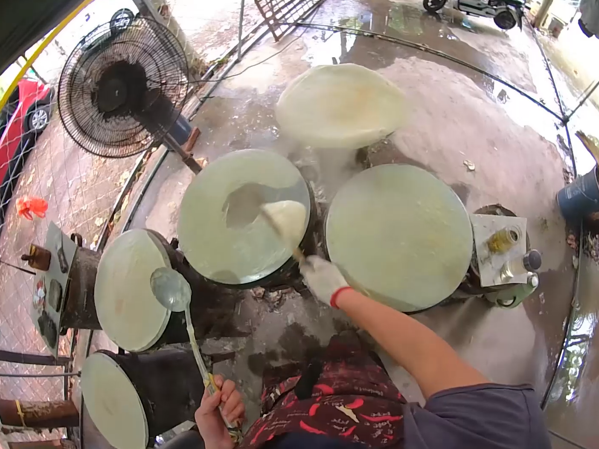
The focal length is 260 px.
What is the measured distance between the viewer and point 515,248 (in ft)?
2.72

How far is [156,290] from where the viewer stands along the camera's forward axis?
0.47 m

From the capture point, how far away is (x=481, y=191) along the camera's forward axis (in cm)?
148.3

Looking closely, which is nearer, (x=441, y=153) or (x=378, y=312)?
(x=378, y=312)

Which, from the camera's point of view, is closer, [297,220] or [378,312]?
[378,312]

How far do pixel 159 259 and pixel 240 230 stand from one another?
276mm

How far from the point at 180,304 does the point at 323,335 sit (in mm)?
983

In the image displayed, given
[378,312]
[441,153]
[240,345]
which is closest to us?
[378,312]

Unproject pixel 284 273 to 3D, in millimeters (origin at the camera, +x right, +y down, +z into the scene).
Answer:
(-38, 124, 664)

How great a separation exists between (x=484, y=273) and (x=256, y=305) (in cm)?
115.2

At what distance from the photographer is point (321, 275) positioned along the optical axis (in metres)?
0.53

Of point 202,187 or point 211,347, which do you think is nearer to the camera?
point 202,187

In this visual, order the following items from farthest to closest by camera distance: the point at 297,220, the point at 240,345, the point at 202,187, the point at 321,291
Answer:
the point at 240,345
the point at 202,187
the point at 297,220
the point at 321,291

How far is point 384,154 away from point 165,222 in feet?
5.17

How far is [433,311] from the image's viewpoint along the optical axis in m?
1.26

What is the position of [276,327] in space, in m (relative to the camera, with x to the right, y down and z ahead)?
(-0.131, 0.558, 1.347)

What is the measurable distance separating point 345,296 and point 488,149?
1.92m

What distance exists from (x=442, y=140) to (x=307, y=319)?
1.56 meters

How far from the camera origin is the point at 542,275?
121.4 cm

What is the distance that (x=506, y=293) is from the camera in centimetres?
103.7

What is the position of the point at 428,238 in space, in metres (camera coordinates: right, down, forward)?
(0.321, 0.032, 0.596)

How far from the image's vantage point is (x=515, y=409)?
120 millimetres

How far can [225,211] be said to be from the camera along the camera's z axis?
701 mm
